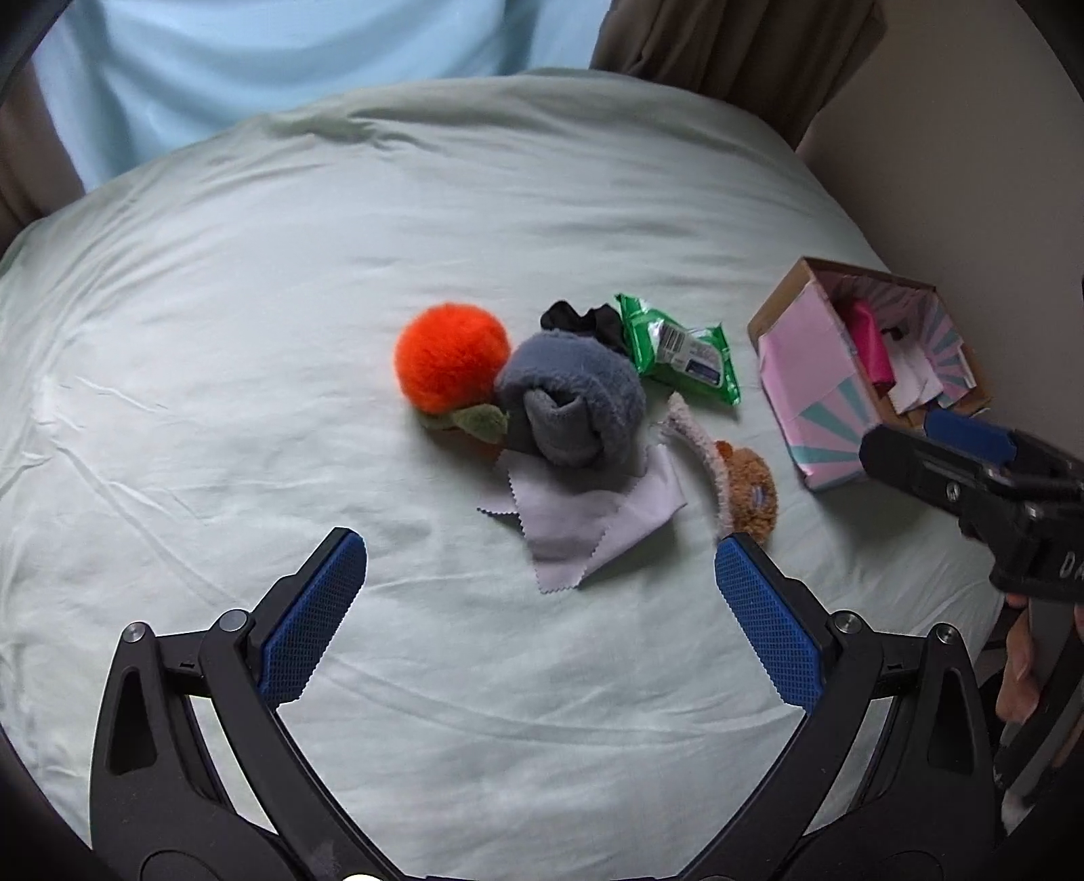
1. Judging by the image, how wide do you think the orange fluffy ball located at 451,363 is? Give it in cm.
Roughly 7.2 cm.
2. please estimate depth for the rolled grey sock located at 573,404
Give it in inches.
Roughly 8.5 in.
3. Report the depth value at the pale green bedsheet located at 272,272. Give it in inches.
Roughly 11.9 in.
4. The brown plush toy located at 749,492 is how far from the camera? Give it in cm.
Roughly 25.0 cm.
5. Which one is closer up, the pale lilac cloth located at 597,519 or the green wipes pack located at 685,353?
The pale lilac cloth.
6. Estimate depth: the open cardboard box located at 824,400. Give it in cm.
Roughly 27.3 cm.
